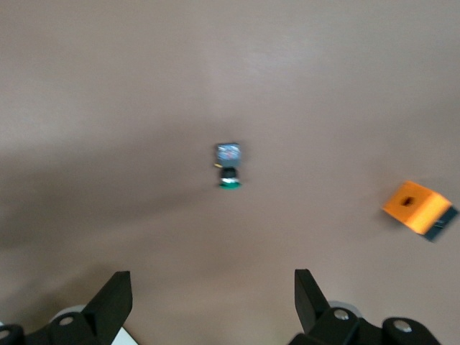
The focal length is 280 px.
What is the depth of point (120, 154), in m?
0.487
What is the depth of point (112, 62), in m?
0.446
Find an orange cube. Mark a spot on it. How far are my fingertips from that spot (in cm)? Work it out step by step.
Where the fingertips would meet: at (213, 274), depth ≈ 16.4 cm
Orange cube: at (418, 208), depth ≈ 47.0 cm
Ahead = object depth - fingertip depth = 47.0 - 16.4 = 30.6 cm
Right of the fingertips ≈ 33.0 cm
Down from the fingertips ≈ 0.0 cm
Total distance = √(ahead² + right² + down²) = √(30.6² + 33.0² + 0.0²) = 45.0 cm
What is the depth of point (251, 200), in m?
0.523
